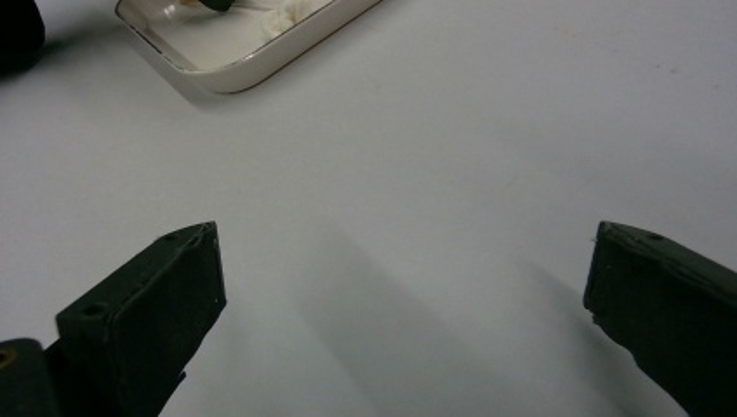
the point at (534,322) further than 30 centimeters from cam No
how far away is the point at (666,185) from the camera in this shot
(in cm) Approx. 11.9 centimeters
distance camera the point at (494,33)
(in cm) Approx. 17.9 centimeters
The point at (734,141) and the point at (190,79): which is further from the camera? The point at (190,79)
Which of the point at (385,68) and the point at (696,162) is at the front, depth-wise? The point at (696,162)
